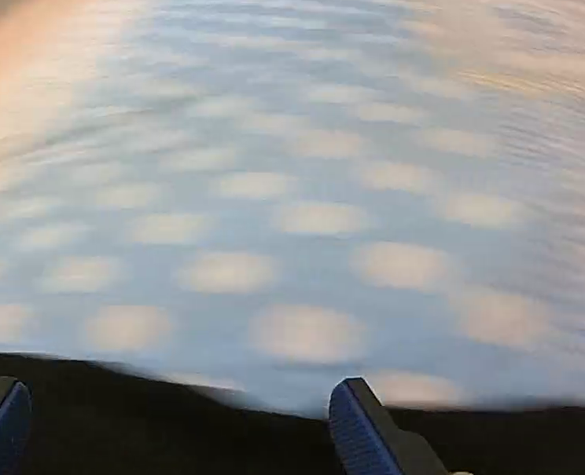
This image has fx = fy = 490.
what is distance of the point at x=94, y=437 to the camera
I need it in mm. Roughly is fine. Just the number.
185
what is distance of the point at x=369, y=173 to the camera
I need it in mm. Roughly is fine. Just the number.
295
what is distance of the point at x=251, y=419 to the camera
I need it in mm. Roughly is fine. Just the number.
188
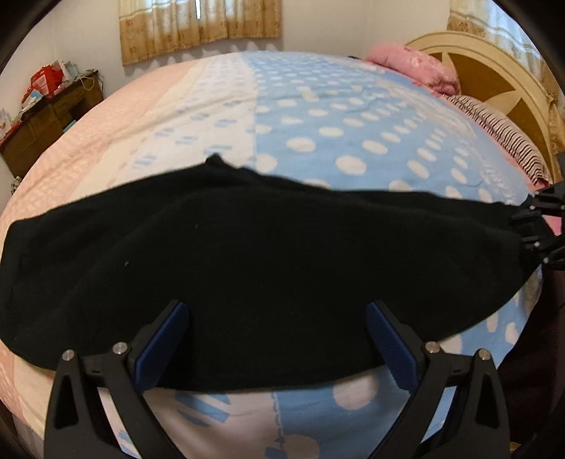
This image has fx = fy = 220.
what is distance of the point at x=219, y=149 to the camera
I need it in mm. Roughly is fine. Just the number.
203
what is distance of the point at x=358, y=136 to the camera
I need it in mm. Roughly is fine. Just the number.
228
what is distance of the point at x=332, y=255 to the camera
I need it in mm. Roughly is fine. Just the number.
119
